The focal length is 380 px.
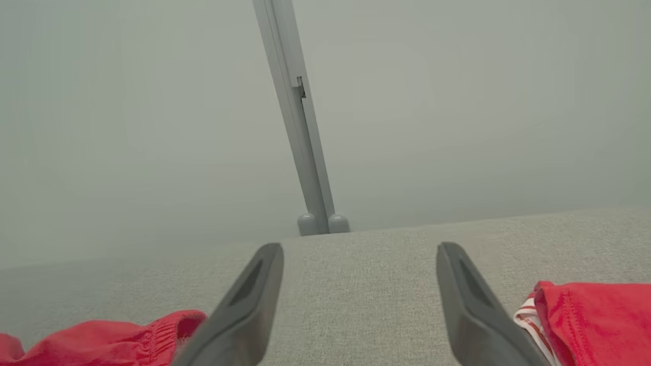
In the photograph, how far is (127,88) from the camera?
72.8 centimetres

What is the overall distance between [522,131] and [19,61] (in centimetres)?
90.9

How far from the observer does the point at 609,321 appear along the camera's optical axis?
20.5cm

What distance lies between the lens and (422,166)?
68.1 cm

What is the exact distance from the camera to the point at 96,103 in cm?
75.1

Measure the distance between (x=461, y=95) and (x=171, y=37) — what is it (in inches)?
19.41

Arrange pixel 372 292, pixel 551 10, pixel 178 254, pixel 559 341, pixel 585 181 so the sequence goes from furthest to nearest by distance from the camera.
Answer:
1. pixel 585 181
2. pixel 551 10
3. pixel 178 254
4. pixel 372 292
5. pixel 559 341

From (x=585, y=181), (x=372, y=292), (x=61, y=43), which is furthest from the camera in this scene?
(x=61, y=43)

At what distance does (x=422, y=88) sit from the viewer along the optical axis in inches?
24.64

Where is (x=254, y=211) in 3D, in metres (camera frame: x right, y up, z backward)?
(-0.149, -0.060, -0.798)

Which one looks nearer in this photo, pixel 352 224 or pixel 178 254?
pixel 178 254

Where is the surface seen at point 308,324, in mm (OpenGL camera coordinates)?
(-15, -114, -299)

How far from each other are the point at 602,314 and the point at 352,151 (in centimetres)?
51.6

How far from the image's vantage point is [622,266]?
0.298 meters

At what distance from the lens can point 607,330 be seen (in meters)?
0.199

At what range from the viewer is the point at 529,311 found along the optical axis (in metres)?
0.254

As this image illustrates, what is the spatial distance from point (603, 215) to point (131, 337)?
46.0 cm

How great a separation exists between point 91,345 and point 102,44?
615mm

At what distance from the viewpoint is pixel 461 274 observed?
0.286ft

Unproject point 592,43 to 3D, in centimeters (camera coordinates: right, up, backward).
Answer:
(39.9, 21.0, -55.3)

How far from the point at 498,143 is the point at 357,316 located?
0.471m

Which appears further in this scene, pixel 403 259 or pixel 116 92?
pixel 116 92

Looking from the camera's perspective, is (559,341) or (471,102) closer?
(559,341)
